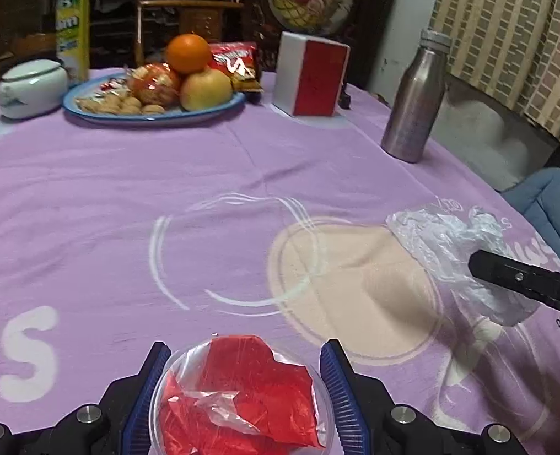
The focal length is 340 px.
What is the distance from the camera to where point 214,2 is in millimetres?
1179

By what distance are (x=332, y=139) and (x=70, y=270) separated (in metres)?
0.41

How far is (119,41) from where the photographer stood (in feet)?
9.35

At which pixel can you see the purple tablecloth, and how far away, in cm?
[81,219], 26.6 cm

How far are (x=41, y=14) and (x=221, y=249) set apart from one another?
354.3 centimetres

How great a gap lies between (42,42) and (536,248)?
2329 mm

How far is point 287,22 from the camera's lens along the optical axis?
574mm

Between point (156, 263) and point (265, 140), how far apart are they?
0.27 meters

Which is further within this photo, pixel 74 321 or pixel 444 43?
pixel 444 43

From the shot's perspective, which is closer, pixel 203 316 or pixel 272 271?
pixel 203 316

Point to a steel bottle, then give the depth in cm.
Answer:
(415, 98), 46.0 cm

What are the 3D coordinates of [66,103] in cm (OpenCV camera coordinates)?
(-33.6, -21.2, 44.4)

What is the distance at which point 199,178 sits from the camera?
0.35 m

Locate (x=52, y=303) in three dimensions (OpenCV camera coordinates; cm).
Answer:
(-15.8, 5.0, 19.3)

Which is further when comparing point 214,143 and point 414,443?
point 214,143

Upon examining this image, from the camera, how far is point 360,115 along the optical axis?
653mm

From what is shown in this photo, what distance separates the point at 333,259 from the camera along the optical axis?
28.7 centimetres

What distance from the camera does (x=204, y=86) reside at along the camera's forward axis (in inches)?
18.59

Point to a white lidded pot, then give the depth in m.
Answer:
(32,84), 0.408 m

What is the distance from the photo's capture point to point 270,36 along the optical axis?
0.58 metres
